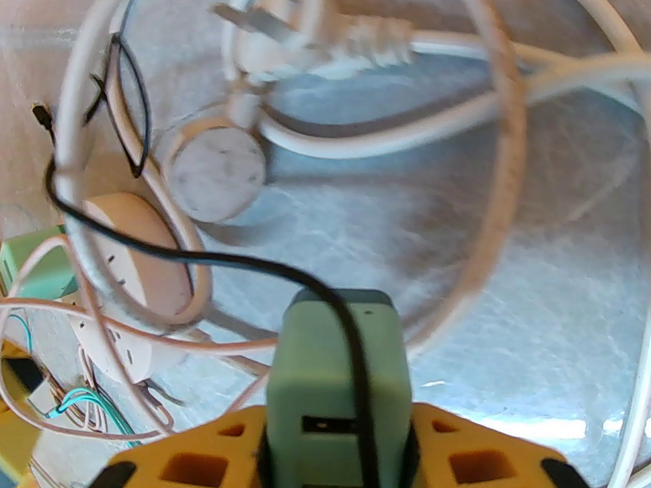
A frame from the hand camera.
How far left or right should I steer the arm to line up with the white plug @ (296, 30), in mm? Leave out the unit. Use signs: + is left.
11
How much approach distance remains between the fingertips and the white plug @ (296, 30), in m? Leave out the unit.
0.072
